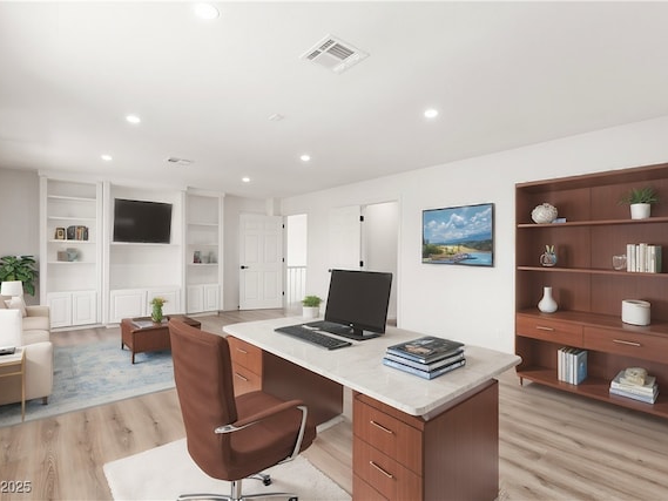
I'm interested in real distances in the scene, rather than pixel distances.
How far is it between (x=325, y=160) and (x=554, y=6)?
10.6 feet

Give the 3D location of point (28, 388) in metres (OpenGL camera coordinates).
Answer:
(-2.50, -1.14, -2.99)

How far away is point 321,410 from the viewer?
274cm

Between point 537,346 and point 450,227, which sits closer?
point 537,346

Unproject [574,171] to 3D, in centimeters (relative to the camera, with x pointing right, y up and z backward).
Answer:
(245, 80, -359)

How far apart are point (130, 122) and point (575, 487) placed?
4.43 metres

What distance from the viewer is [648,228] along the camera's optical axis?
3.09 metres

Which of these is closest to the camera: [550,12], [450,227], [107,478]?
[550,12]

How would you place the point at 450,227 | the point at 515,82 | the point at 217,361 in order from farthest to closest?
the point at 450,227, the point at 515,82, the point at 217,361

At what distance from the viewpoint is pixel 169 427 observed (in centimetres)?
274

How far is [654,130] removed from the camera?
313 cm

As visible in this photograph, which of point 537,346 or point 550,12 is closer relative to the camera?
point 550,12

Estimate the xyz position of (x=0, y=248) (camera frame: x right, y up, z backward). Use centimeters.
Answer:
(-519, 4, -568)

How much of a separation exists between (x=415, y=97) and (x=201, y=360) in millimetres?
2421

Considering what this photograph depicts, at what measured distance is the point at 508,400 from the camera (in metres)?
3.23

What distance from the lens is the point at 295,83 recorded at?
2.59 metres

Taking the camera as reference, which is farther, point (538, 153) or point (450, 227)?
point (450, 227)

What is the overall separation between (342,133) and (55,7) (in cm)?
236

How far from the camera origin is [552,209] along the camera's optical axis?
349cm

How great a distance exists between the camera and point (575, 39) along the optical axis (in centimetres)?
199

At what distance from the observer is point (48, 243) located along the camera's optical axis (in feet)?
19.7

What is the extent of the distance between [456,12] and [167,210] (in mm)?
6404

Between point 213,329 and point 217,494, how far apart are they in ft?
14.6
